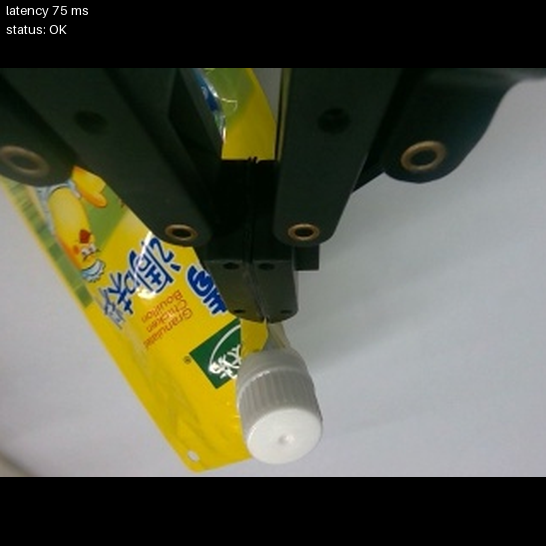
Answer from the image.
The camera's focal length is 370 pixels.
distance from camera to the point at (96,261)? 16.3 centimetres, roughly.
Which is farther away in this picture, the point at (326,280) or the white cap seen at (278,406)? That's the point at (326,280).
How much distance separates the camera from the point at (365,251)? Around 19.6 centimetres.
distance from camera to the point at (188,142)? 7.2 centimetres, roughly.
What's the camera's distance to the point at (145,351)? I'd say 16.6 centimetres.
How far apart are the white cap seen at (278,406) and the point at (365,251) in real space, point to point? Looks like 11.5 centimetres.
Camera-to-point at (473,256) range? Close to 18.7 centimetres.
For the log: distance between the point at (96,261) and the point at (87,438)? My estimate is 25.2 centimetres.
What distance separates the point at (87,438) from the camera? It's about 34.0 centimetres away.
